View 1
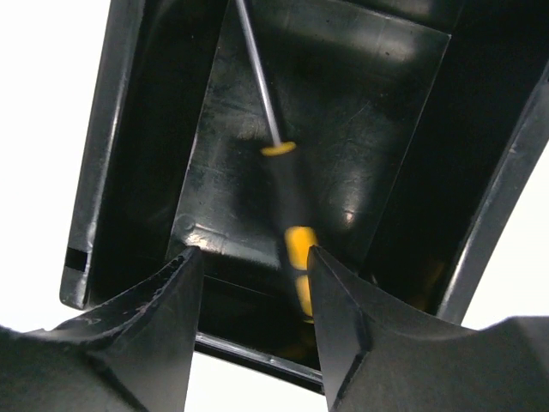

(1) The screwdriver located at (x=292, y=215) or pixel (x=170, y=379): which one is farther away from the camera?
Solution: the screwdriver located at (x=292, y=215)
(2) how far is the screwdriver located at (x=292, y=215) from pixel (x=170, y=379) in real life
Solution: around 10 centimetres
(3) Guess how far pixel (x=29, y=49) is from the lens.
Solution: around 18 centimetres
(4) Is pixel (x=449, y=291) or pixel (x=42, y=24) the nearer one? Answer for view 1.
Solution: pixel (x=449, y=291)
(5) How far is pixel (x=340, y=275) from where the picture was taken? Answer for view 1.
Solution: around 11 centimetres
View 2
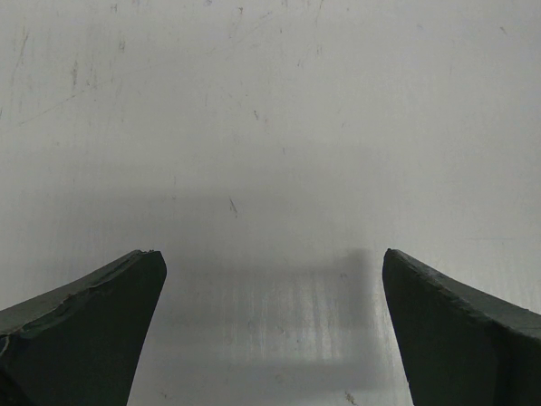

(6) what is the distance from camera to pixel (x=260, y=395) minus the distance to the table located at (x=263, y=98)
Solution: around -4 centimetres
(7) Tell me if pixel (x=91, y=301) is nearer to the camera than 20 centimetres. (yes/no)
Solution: yes
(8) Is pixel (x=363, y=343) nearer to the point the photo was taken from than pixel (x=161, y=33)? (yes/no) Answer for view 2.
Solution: yes
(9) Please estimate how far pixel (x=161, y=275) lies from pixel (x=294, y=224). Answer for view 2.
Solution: around 6 centimetres
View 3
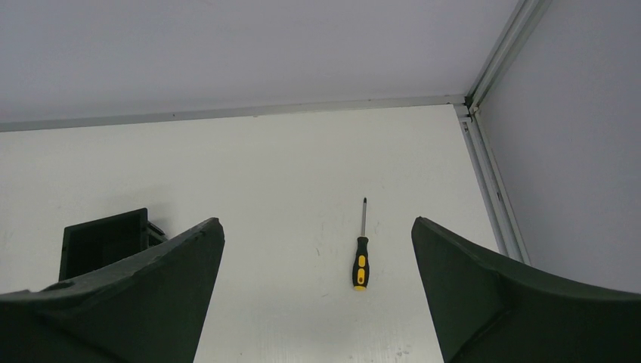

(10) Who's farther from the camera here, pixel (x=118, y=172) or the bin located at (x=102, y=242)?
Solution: pixel (x=118, y=172)
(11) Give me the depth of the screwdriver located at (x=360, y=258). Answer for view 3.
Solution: around 50 centimetres
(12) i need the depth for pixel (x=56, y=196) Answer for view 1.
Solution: around 19 centimetres
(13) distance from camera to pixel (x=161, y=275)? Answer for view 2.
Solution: around 15 centimetres
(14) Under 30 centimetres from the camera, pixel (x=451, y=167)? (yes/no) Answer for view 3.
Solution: no
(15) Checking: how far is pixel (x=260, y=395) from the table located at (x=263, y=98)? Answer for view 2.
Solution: around 13 centimetres
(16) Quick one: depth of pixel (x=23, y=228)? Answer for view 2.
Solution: around 16 centimetres
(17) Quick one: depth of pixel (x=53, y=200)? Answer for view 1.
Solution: around 19 centimetres
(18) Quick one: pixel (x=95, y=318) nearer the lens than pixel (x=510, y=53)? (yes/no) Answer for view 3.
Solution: yes
